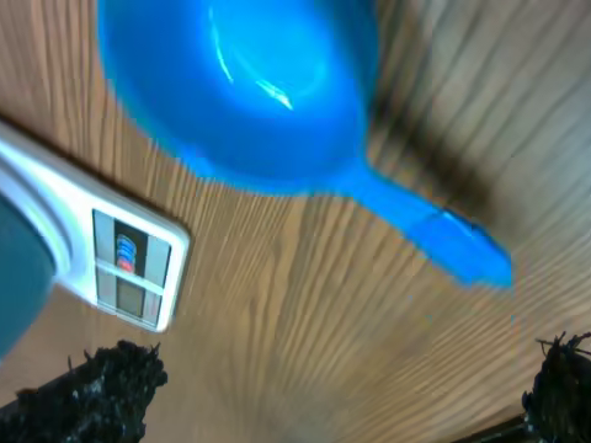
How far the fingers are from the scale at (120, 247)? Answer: Roughly 0.246 meters.
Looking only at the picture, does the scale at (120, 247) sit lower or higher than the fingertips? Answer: Higher.
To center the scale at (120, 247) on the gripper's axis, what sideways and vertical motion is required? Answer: Left 0.163 meters, down 0.063 meters.
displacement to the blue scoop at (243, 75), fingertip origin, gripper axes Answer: Left 0.044 meters, up 0.057 meters, forward 0.100 meters.
